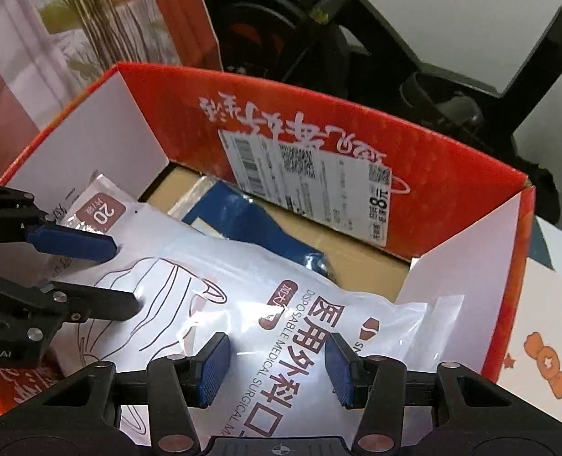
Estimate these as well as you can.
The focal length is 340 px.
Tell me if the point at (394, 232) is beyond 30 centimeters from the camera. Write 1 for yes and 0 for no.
0
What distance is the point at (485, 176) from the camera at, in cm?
I'd say 14.9 centimeters.
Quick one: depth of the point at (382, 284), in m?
About 0.242 meters.
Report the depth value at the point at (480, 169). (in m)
Estimated at 0.148 meters.
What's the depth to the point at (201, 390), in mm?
88 millimeters.
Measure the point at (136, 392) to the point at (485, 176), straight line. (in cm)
~17.4 centimeters
